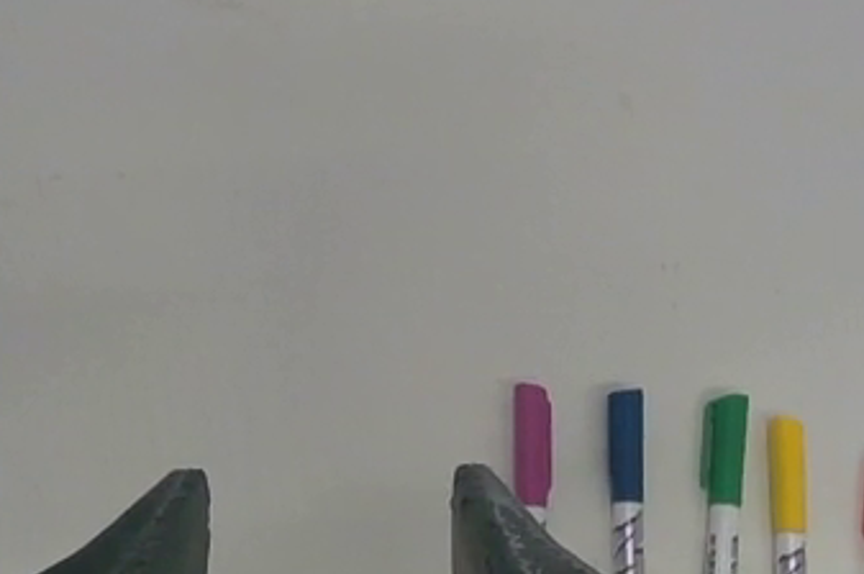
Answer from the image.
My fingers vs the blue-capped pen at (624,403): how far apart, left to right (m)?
right 0.092 m
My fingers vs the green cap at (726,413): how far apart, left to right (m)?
right 0.133 m
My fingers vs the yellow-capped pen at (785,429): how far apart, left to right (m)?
right 0.155 m
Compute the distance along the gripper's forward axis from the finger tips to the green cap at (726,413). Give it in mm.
136 mm
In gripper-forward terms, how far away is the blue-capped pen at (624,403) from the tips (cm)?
13.0 cm
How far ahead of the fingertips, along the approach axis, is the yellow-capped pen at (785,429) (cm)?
13.2 cm
